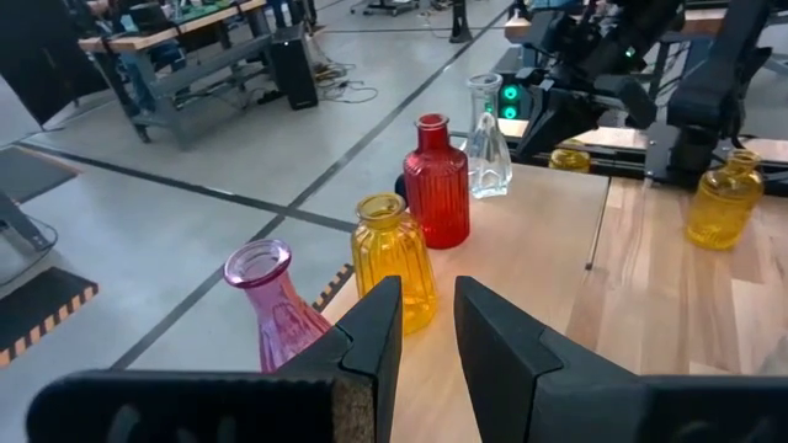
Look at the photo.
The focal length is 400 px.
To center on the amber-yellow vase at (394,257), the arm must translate left.
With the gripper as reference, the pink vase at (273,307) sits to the left.
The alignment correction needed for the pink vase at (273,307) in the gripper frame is 75 millimetres left and 57 millimetres down.
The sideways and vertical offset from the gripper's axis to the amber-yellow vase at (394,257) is 12 millimetres left and 64 millimetres down.
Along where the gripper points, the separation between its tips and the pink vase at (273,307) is 86 millimetres.
